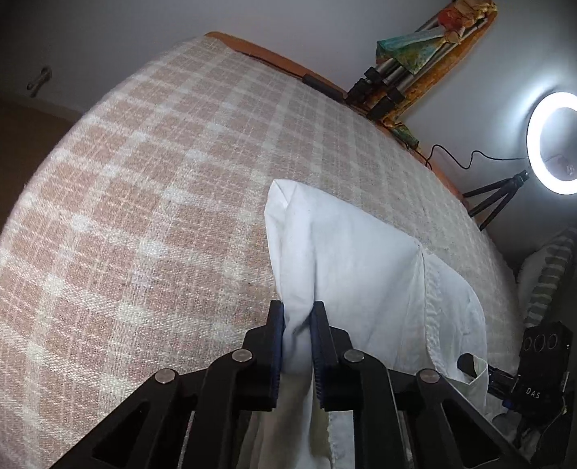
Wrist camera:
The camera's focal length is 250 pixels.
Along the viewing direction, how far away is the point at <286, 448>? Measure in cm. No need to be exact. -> Looks like 9 cm.
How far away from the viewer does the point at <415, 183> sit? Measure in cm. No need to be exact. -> It's roughly 35 cm from the lens.
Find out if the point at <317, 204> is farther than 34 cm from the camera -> no
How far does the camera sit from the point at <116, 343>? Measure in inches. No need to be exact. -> 4 in.
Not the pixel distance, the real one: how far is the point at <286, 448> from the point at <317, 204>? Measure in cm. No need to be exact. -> It's about 15 cm.
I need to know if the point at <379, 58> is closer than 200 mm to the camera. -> no
